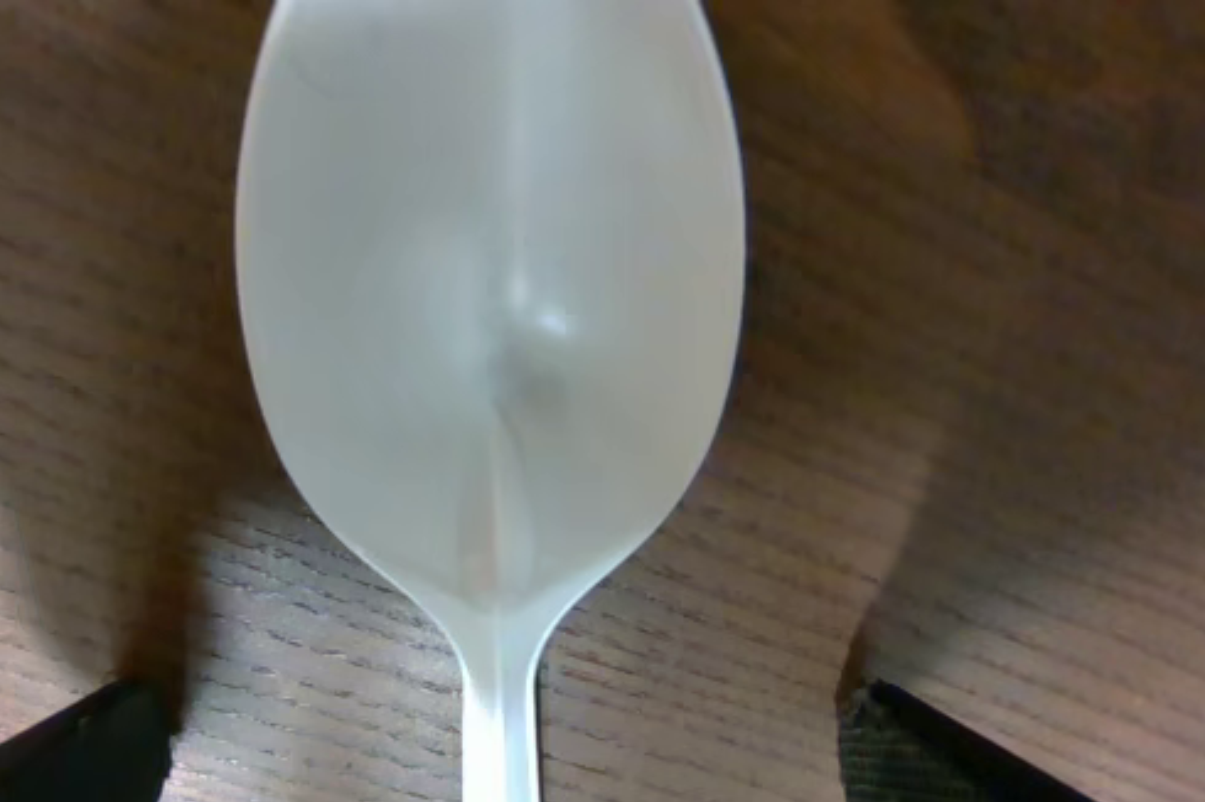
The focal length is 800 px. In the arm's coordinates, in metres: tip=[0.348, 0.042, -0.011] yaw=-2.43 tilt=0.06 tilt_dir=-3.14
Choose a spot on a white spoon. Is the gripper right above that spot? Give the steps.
White spoon: at (490, 188)
Where the gripper would land: (484, 727)
Offset right in the image: about -0.001 m
Offset up in the image: about 0.063 m
Image right, in the arm's axes = (cos(yaw), sin(yaw)) = (cos(-2.43), sin(-2.43)) = (-0.757, -0.653)
Image up, in the arm's axes = (-sin(yaw), cos(yaw)) = (0.653, -0.757)
Move = offset right * image right + offset up * image up = -0.001 * (-0.757, -0.653) + 0.063 * (0.653, -0.757) = (0.042, -0.047) m
Goal = tip + move = (0.348, 0.042) + (0.042, -0.047) = (0.390, -0.005) m
Distance to move = sqrt(0.042^2 + (-0.047)^2) = 0.063 m
Lined up (within 0.02 m)? 0.063 >= 0.02, so no
